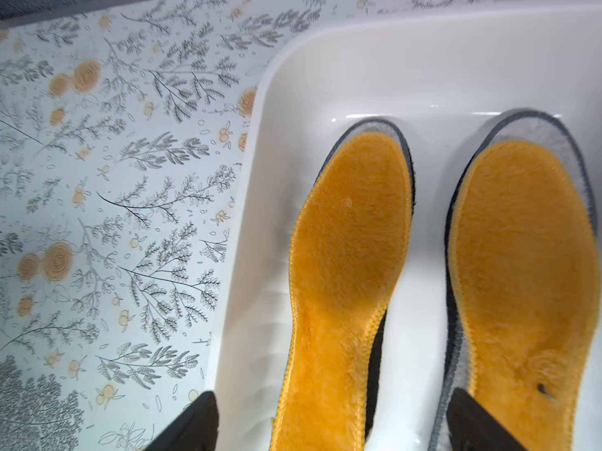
> Sideways and up-down adjustment to point the claw at the insole at (522, 254) in cm?
right by 11.3 cm, up by 1.2 cm
> how far ahead along the gripper direction is the insole at (522, 254)
(in cm)
8.4 cm
